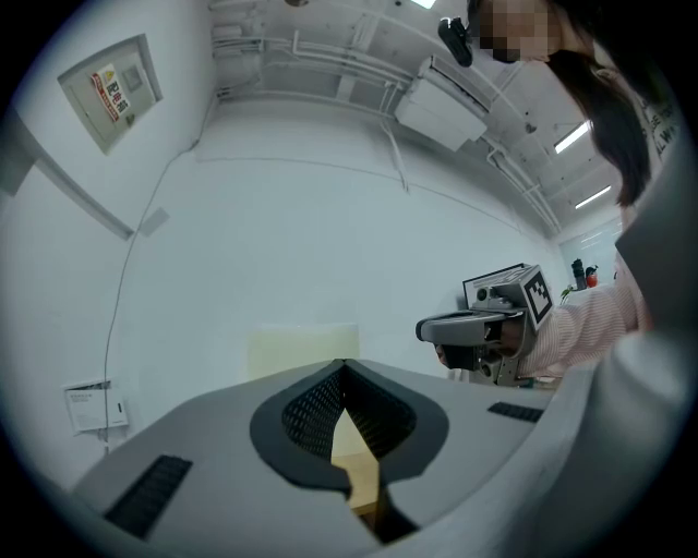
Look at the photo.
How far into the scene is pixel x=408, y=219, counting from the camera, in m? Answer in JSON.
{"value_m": 1.173}
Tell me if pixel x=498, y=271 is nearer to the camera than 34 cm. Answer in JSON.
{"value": false}
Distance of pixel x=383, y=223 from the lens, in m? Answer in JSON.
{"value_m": 1.085}
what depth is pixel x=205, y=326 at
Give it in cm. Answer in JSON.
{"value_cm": 63.6}
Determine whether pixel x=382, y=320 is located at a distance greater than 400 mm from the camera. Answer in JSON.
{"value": true}
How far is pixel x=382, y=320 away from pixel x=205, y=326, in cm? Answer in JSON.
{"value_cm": 92.3}
